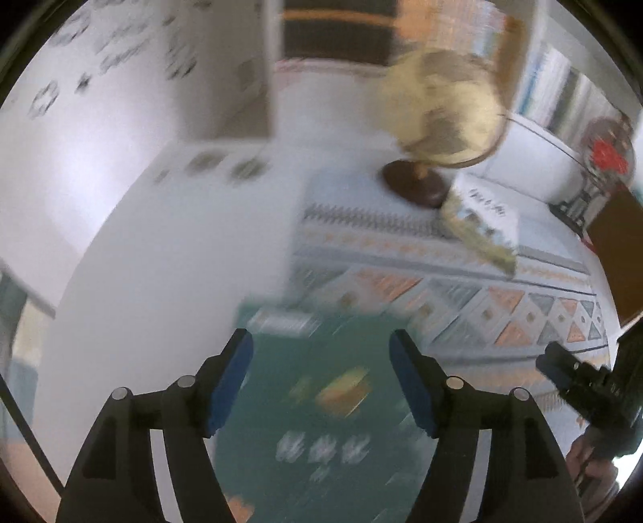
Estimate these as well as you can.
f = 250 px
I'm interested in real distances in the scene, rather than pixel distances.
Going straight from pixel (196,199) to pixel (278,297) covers 24.6 cm.
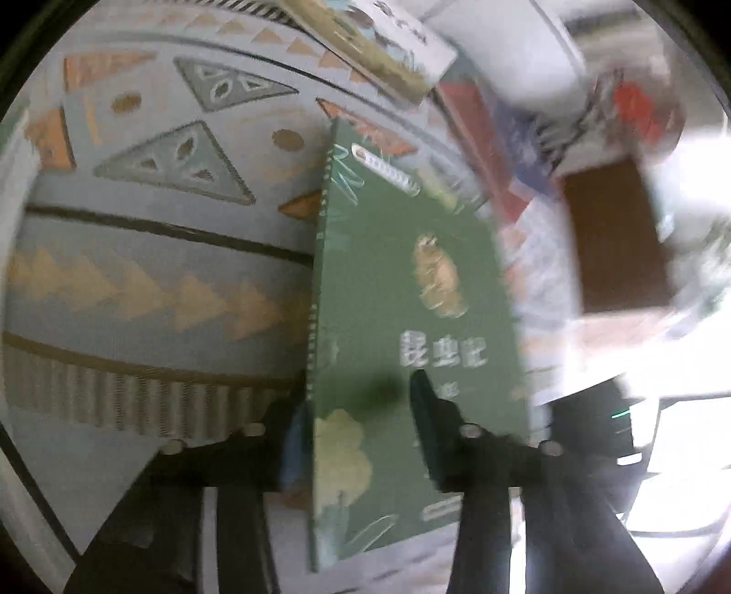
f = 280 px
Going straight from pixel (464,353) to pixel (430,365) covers 2.7 cm.
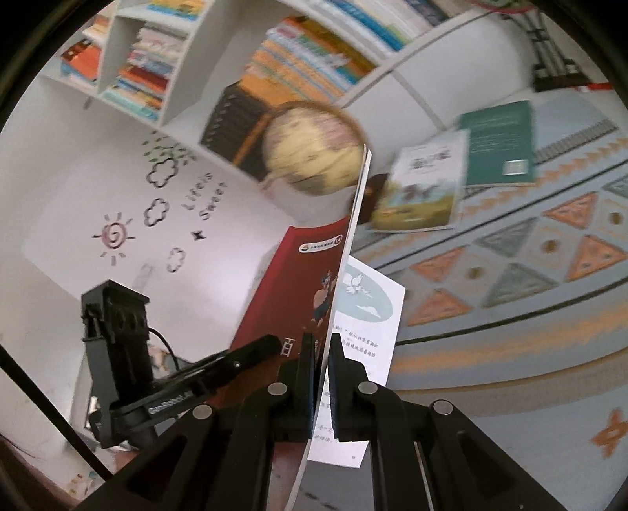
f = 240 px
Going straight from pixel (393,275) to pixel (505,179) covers 21.6 cm.
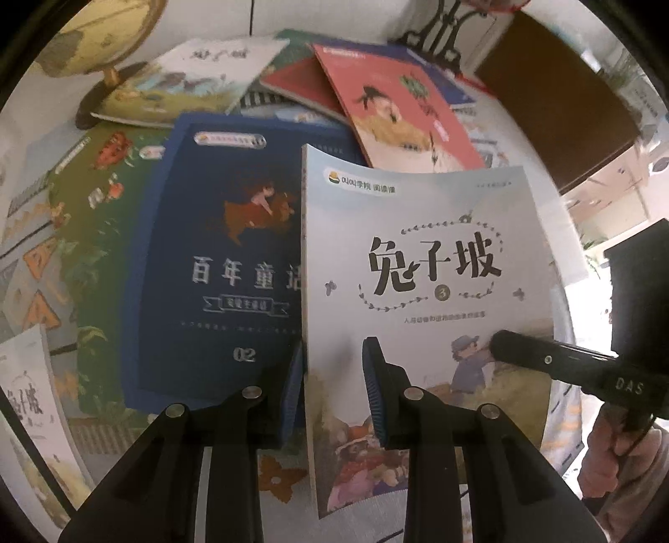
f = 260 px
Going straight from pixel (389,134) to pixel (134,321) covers 24.1 cm.
